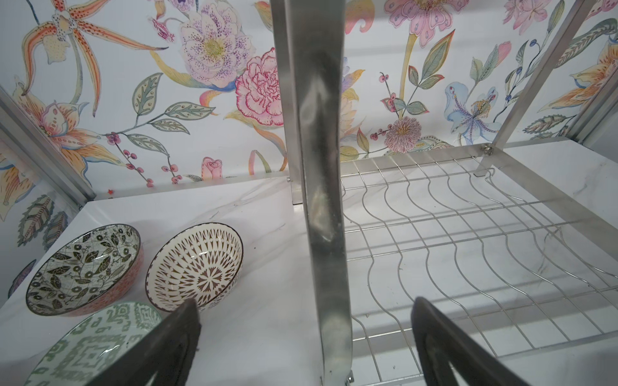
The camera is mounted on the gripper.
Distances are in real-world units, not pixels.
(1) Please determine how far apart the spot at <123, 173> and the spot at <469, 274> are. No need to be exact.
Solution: about 66 centimeters
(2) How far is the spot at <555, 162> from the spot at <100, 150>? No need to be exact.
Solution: about 95 centimeters
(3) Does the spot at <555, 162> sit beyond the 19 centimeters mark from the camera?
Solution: yes
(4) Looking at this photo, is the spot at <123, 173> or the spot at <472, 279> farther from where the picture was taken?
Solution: the spot at <123, 173>
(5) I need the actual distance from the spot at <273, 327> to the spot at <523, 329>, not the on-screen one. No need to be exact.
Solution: about 30 centimeters
